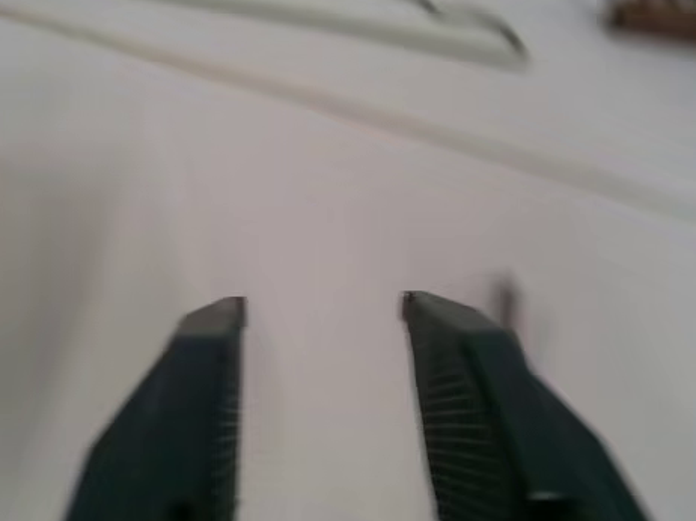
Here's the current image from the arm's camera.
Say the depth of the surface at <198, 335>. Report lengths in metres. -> 0.076 meters, roughly.
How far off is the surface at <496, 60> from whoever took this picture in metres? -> 0.379 meters, roughly.
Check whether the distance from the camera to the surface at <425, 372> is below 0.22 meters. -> yes
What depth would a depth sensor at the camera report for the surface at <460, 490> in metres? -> About 0.073 meters from the camera.
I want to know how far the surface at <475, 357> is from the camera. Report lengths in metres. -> About 0.073 meters.
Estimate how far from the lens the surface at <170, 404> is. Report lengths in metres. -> Roughly 0.066 meters from the viewpoint.
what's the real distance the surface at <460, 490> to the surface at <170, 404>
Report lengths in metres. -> Straight line: 0.037 meters.
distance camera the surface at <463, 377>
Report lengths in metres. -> Somewhere near 0.073 meters.
